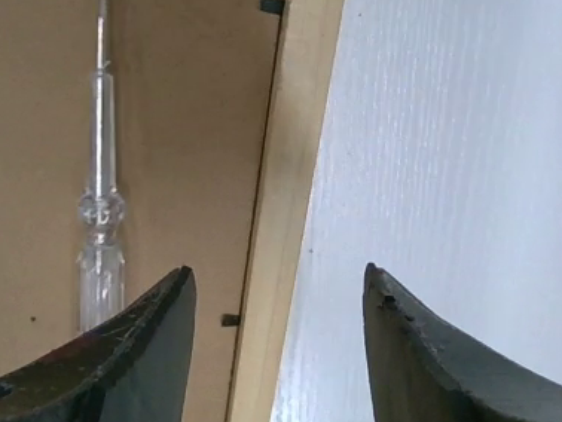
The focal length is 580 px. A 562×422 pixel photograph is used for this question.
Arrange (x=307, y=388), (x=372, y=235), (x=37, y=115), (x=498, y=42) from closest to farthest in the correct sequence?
(x=37, y=115)
(x=498, y=42)
(x=372, y=235)
(x=307, y=388)

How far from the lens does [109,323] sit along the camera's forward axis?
105 mm

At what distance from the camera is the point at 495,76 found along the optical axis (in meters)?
0.187

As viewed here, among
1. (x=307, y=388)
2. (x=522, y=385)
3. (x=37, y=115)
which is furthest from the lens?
(x=307, y=388)

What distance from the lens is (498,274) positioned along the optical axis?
23.0 cm

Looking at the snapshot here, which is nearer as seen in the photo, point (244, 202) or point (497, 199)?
point (244, 202)

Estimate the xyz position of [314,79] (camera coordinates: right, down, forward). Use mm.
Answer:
(10, -39, 171)

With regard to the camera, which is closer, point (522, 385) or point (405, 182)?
point (522, 385)

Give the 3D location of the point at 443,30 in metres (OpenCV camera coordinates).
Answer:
(0.050, -0.055, 0.176)

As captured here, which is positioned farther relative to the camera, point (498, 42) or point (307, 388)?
point (307, 388)

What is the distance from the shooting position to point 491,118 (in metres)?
0.194

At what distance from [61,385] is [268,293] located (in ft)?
0.424

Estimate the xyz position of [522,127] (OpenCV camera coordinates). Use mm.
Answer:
(84, -29, 199)

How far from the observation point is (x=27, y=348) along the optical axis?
0.638ft

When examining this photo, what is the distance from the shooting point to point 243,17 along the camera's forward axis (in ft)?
0.528

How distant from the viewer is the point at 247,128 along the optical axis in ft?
0.578

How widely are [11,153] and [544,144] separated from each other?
17.5cm

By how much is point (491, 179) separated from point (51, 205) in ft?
0.483

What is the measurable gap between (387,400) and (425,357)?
0.089 ft

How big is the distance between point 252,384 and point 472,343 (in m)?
0.140

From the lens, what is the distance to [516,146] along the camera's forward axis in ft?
0.663

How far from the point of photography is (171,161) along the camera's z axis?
0.176 metres

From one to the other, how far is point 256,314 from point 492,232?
0.094 meters
